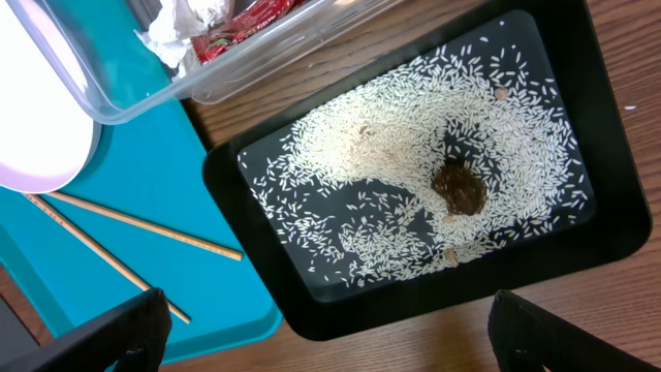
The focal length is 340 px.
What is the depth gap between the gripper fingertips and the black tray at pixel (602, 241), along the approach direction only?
Approximately 5.2 in
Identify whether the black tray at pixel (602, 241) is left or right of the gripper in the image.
Right
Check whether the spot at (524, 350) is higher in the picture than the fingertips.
No
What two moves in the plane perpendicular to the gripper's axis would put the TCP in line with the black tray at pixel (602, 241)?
Right by 7.9 in / down by 2.7 in
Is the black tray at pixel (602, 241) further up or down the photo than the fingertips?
Up
